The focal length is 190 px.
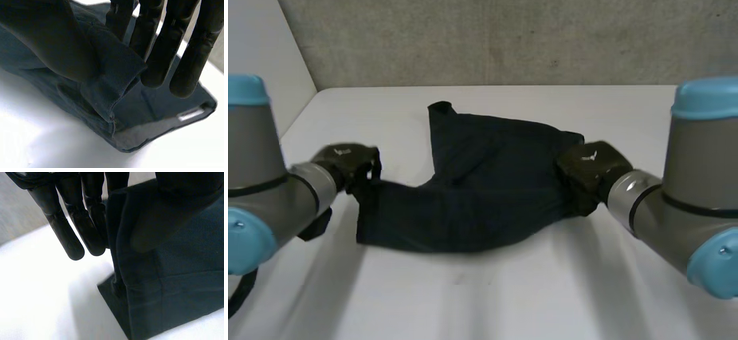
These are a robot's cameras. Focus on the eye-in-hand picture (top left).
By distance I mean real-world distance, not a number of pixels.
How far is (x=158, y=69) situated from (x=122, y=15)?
50 mm

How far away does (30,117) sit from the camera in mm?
212

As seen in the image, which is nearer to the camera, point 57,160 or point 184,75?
point 184,75

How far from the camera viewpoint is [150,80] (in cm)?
13.0

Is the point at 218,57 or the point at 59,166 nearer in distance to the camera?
the point at 59,166

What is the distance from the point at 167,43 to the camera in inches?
4.94

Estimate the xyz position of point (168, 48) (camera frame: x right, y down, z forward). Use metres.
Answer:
(0.038, -0.024, 0.126)

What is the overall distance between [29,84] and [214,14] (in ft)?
0.713

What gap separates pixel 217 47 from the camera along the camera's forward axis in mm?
598

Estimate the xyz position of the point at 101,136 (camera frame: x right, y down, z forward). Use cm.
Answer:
(-1.2, 6.3, 22.2)

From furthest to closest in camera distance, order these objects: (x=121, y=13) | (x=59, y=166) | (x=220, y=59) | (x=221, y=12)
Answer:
(x=220, y=59), (x=59, y=166), (x=121, y=13), (x=221, y=12)

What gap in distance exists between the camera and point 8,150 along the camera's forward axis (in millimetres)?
180

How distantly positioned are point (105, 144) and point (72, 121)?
0.158 ft

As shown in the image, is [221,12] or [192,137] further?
[192,137]

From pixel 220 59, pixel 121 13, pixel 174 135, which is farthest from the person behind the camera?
pixel 220 59

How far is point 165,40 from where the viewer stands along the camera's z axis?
0.413 ft

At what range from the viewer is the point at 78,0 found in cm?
51.5

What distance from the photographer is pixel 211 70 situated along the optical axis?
572 millimetres

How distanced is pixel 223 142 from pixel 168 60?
0.918ft

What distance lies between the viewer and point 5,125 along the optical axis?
19.6 cm

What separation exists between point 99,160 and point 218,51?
0.569 metres

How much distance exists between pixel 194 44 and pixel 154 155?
17.2 cm

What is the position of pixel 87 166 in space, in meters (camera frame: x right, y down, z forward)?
(-0.025, 0.088, 0.196)
